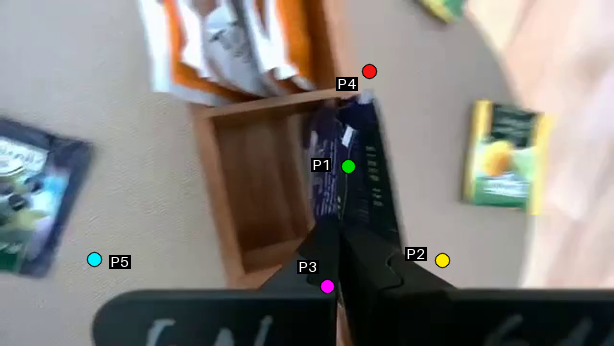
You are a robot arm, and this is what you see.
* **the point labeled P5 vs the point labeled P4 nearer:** The point labeled P5.
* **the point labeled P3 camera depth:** 6.0 cm.
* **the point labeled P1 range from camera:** 11.8 cm.
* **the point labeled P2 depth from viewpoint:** 22.0 cm.
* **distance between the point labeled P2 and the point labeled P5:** 21.7 cm.
